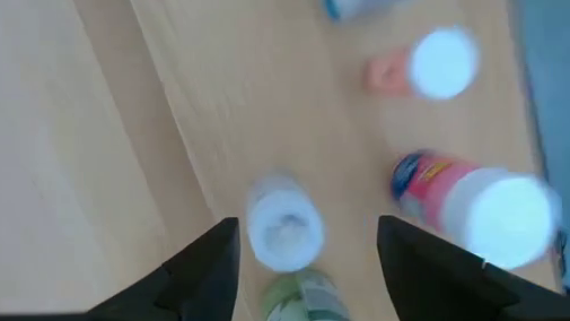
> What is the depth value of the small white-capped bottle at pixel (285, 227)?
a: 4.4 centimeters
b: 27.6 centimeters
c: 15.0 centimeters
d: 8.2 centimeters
c
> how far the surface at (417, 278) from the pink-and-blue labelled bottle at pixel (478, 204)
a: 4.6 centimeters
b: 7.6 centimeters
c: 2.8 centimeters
b
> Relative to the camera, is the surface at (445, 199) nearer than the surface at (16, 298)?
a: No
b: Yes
b
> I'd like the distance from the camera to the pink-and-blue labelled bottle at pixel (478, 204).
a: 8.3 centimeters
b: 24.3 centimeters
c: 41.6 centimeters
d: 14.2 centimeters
d
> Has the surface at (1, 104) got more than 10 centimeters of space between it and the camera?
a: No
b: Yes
b
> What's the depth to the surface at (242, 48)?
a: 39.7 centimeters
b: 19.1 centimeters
b
